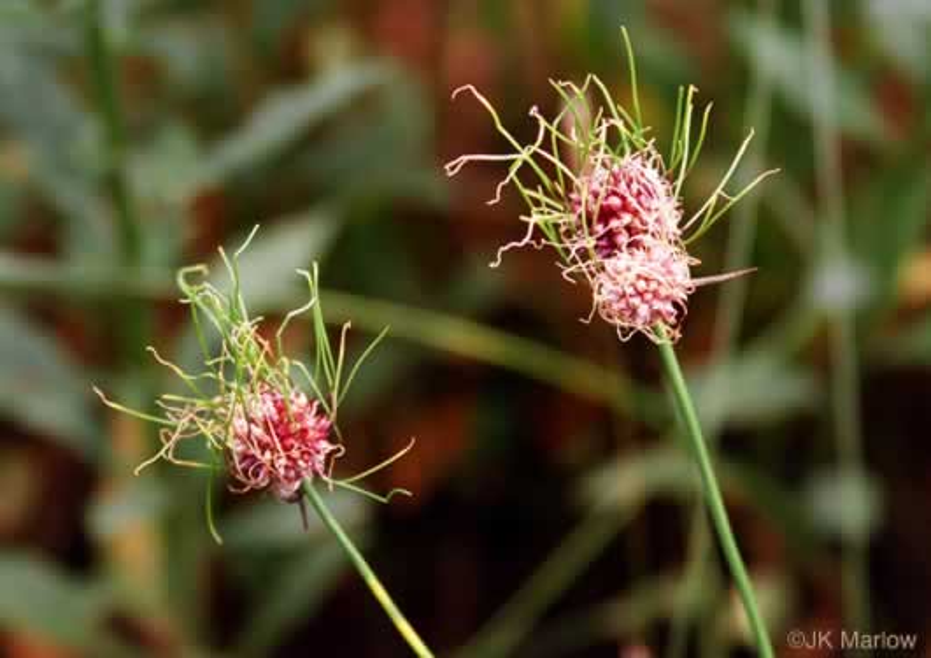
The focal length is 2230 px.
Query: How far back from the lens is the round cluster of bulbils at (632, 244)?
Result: ~15.1in
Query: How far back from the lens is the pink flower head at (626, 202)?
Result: ~15.2in
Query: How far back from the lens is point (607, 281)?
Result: ~14.9in
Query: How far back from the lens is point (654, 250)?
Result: ~15.1in
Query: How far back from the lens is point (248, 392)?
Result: ~15.7in
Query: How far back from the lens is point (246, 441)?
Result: ~15.3in
